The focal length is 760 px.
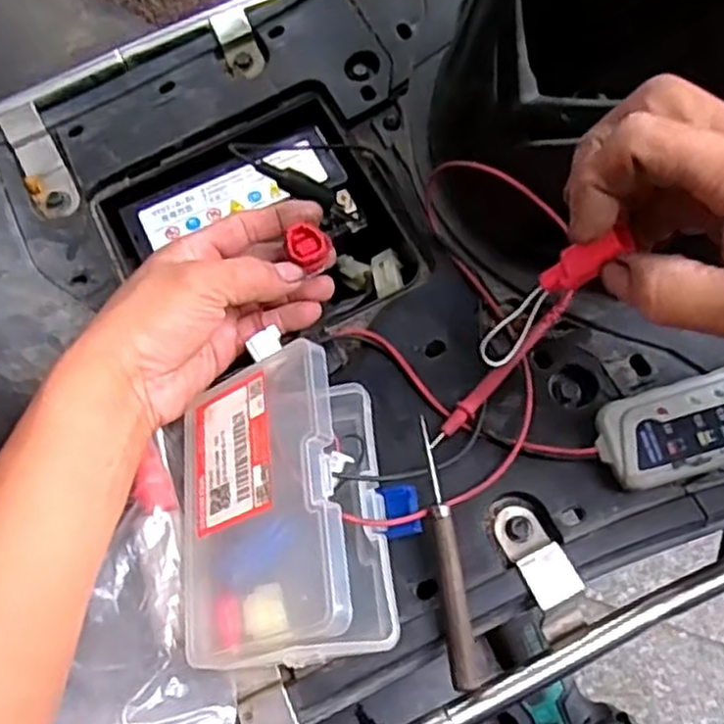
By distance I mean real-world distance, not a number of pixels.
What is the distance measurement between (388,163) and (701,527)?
272 mm

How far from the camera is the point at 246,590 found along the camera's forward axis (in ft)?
1.208

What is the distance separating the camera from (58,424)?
0.328m

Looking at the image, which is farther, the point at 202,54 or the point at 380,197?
the point at 202,54

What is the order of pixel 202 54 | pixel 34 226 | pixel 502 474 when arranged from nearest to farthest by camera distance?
1. pixel 502 474
2. pixel 34 226
3. pixel 202 54

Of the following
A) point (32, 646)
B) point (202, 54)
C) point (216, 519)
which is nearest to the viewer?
point (32, 646)

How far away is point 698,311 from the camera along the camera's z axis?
26.4 centimetres

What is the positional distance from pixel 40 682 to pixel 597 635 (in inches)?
10.37

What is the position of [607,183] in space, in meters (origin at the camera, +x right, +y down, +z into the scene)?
(0.088, -0.064, 0.275)

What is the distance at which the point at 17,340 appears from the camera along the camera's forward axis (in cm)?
42.6

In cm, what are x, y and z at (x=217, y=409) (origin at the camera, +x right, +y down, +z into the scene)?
(-7.3, 2.4, 37.9)

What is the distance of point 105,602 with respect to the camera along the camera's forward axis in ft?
1.147

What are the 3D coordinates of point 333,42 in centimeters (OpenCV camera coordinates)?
(-1.9, -21.1, 50.9)

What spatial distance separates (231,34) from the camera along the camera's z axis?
0.517 m

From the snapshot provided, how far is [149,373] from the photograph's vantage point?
14.39 inches

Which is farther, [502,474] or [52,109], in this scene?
[52,109]

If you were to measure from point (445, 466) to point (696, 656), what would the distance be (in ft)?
1.382

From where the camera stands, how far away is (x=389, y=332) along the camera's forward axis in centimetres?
43.5

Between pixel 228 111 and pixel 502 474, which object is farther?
pixel 228 111

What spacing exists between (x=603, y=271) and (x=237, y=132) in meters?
0.296

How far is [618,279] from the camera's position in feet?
0.961

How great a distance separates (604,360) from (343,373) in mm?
143

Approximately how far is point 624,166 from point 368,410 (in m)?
0.178
